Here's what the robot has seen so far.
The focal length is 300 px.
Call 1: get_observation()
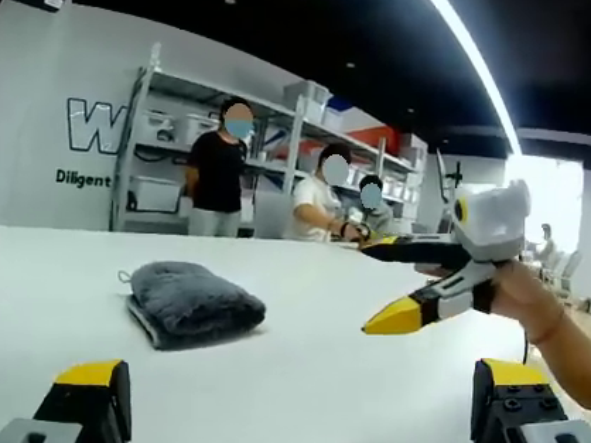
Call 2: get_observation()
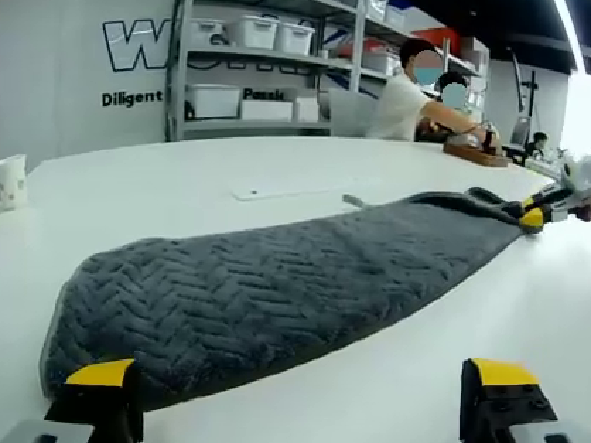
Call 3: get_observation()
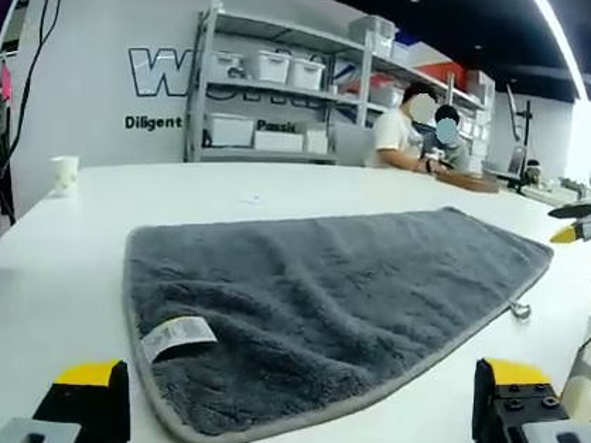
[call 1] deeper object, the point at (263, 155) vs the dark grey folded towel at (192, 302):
the point at (263, 155)
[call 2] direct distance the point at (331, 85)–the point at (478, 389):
132.1 in
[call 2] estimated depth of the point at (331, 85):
119.5 in
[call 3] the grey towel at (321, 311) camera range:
9.4 in
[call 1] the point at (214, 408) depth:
9.0 in
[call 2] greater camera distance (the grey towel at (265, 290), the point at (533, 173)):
the point at (533, 173)
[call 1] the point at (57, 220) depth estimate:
78.5 in
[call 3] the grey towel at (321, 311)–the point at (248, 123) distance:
96.0 in
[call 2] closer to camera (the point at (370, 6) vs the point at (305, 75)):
the point at (370, 6)
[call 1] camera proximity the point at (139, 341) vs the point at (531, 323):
the point at (531, 323)
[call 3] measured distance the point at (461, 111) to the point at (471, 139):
19.5 in
